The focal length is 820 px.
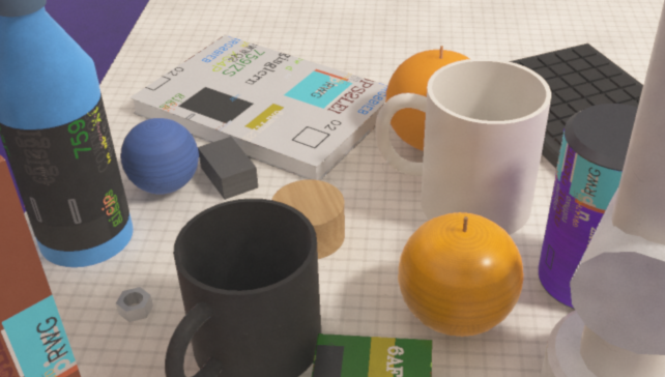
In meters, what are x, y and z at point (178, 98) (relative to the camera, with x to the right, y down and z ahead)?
(-0.130, -0.076, 0.700)

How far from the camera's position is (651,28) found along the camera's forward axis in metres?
0.816

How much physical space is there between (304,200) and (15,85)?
7.73 inches

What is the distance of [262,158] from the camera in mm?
654

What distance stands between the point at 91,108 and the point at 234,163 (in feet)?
0.450

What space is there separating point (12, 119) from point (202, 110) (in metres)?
0.211

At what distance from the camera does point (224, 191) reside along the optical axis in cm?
61.4

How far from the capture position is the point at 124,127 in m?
0.697

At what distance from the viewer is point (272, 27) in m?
0.833

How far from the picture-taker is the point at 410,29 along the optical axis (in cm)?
82.4

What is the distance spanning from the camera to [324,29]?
827 millimetres

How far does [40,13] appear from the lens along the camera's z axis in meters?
0.479

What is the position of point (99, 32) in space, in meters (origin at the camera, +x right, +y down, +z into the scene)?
(-0.713, -0.478, 2.550)

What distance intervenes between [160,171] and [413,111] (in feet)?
0.629

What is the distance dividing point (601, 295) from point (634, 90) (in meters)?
0.359

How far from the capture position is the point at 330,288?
54.3cm

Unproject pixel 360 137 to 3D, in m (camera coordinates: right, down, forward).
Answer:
(0.024, -0.042, 0.676)

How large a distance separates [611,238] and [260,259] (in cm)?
22.6
